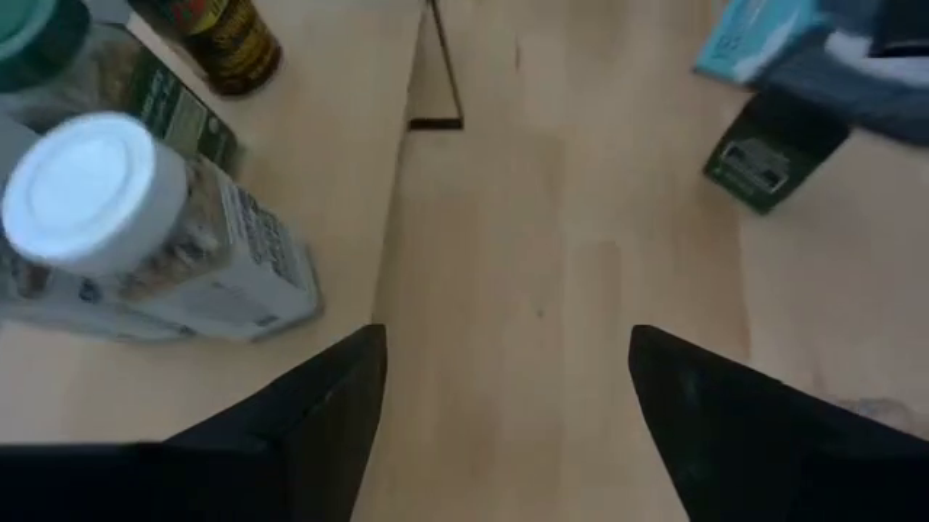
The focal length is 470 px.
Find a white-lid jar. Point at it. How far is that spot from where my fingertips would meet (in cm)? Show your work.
Where the fingertips would meet: at (511, 348), depth ≈ 11.0 cm
White-lid jar: at (138, 238), depth ≈ 12.8 cm
Ahead = object depth − fingertip depth = 12.8 − 11.0 = 1.8 cm
Right of the fingertips ≈ -10.0 cm
Down from the fingertips ≈ -2.7 cm
Total distance = √(ahead² + right² + down²) = √(1.8² + (-10.0)² + (-2.7)²) = 10.5 cm
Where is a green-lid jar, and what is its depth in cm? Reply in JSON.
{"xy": [52, 42], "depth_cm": 15.2}
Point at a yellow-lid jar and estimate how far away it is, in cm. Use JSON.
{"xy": [218, 35], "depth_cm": 22.5}
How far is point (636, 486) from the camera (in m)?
0.30
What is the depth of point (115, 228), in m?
0.12
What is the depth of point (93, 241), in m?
0.12
